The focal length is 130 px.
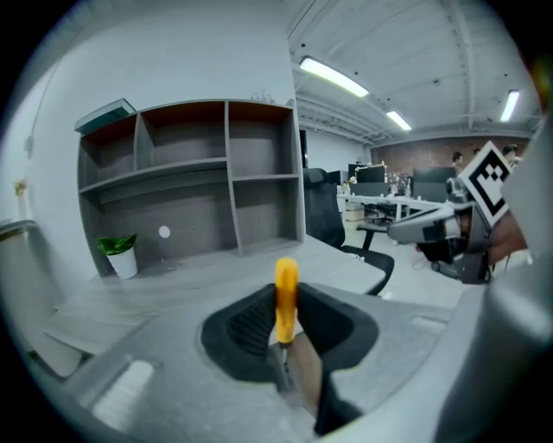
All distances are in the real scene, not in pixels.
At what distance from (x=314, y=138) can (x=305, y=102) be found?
1255 mm

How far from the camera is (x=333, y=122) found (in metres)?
2.848

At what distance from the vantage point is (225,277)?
336 millimetres

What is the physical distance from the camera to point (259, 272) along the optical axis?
0.352 m

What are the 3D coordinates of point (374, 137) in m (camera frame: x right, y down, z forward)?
(3.135, -2.808, 3.496)

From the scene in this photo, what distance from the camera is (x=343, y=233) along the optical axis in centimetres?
105.8

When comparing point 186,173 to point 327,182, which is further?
point 327,182

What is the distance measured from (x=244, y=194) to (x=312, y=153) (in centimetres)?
336.6

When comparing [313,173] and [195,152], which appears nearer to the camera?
[195,152]

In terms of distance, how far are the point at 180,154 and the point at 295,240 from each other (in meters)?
0.593

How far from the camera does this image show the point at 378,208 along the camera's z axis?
2.845 meters

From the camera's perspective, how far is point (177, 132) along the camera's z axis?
378 mm

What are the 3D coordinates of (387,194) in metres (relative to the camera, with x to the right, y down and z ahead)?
(1.645, -0.395, 1.720)

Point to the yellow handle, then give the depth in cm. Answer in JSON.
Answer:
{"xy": [286, 298], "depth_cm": 10.1}

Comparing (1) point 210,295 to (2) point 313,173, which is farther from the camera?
(2) point 313,173

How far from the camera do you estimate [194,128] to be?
1.314 ft

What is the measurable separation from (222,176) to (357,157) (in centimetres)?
485.3

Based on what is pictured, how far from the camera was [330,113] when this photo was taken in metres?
2.336
